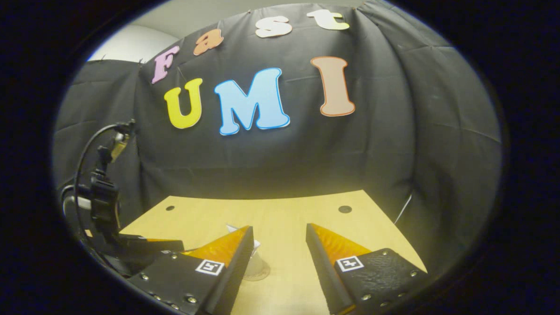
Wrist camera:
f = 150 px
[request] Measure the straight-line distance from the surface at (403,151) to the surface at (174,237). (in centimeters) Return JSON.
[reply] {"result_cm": 106.0}
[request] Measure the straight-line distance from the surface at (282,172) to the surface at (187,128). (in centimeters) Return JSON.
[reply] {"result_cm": 62.7}
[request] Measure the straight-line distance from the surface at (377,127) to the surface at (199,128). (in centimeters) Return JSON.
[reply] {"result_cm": 89.5}
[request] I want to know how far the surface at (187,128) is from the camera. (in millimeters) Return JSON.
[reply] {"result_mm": 761}
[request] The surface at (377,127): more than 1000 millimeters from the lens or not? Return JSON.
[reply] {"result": false}
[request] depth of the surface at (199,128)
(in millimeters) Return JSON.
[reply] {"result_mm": 747}
